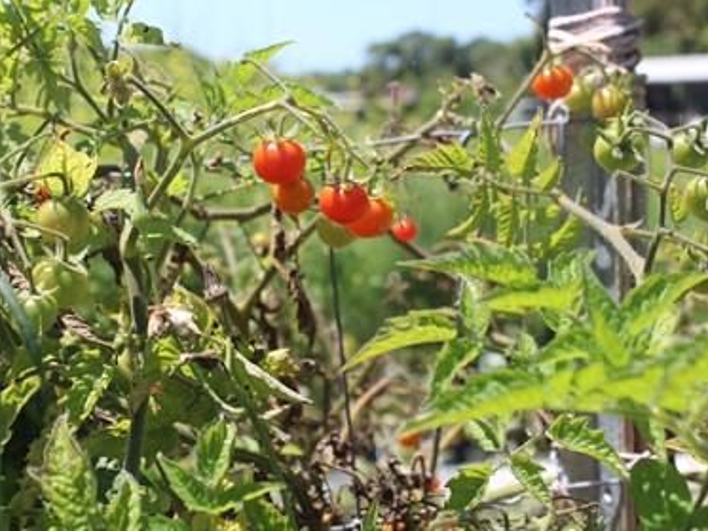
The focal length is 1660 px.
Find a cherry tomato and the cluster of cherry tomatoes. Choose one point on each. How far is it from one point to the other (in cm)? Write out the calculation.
Cherry tomato: pixel (279, 160), depth ≈ 82.1 cm
Cluster of cherry tomatoes: pixel (331, 200), depth ≈ 83.5 cm
Difference in the image plane ≈ 3.2 cm
Depth difference = 83.5 - 82.1 = 1.4 cm
Distance = √(difference in the image plane² + depth difference²) = √(3.2² + 1.4²) = 3.5 cm
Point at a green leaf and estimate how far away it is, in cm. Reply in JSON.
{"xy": [484, 264], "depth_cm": 61.9}
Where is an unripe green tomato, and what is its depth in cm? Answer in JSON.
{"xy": [61, 281], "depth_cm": 71.4}
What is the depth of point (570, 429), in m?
0.699
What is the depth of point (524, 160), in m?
0.826
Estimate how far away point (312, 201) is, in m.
0.884
